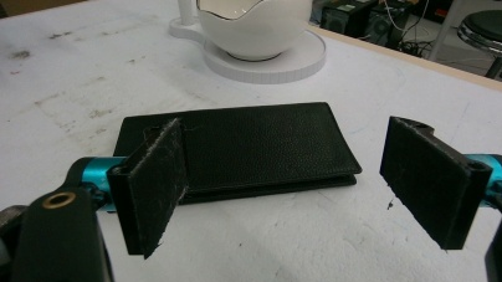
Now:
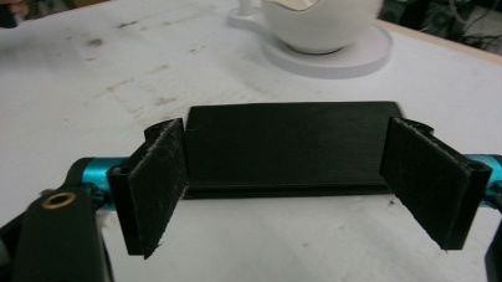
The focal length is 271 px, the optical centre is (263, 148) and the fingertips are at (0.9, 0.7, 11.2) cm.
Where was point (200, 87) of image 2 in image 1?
[139, 97]
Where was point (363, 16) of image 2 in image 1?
[295, 23]
